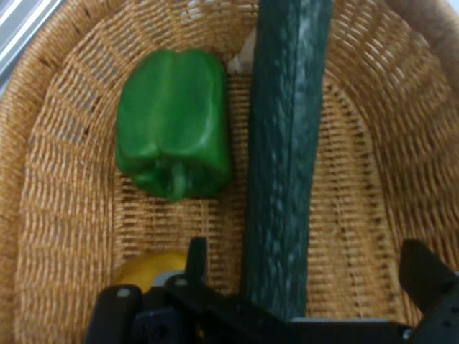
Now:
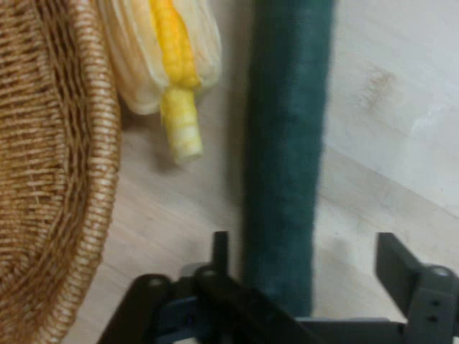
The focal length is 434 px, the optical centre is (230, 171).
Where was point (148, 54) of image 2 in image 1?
out of view
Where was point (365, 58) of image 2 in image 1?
out of view
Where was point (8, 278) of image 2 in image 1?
out of view
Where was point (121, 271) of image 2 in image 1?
out of view
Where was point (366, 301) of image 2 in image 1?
out of view
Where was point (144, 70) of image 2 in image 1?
out of view
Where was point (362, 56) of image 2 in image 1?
out of view
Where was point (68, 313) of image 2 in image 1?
out of view
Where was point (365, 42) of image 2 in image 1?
out of view
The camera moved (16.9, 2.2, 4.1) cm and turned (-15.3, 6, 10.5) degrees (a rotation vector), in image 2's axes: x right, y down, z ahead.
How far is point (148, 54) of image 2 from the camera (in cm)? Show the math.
Same point in image 1: out of view, so can't triangulate
Estimated depth ≈ 18.2 cm
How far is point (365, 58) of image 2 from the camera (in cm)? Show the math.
Same point in image 1: out of view, so can't triangulate
Estimated depth ≈ 22.6 cm
